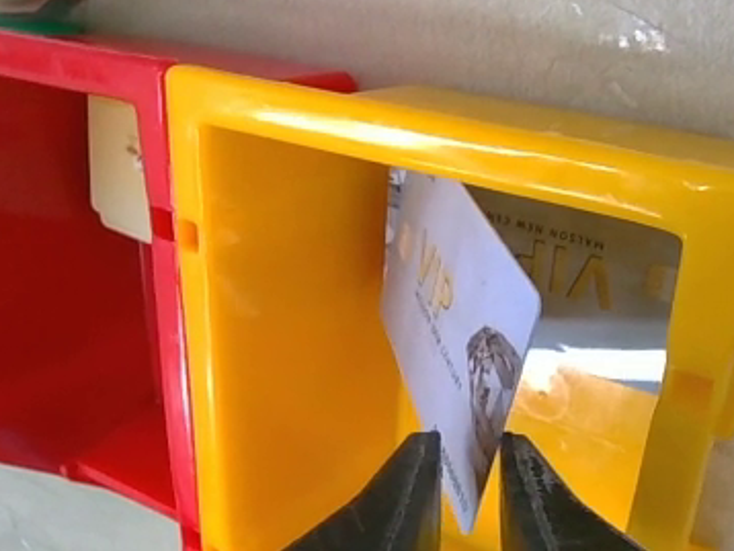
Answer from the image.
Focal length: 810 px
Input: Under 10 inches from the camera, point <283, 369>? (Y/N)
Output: Y.
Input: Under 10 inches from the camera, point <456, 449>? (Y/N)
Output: Y.
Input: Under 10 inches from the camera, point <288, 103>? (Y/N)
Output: Y.
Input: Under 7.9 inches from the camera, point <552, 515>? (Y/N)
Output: Y.
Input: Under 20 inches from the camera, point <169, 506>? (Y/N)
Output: Y.
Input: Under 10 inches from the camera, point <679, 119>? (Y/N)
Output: Y.
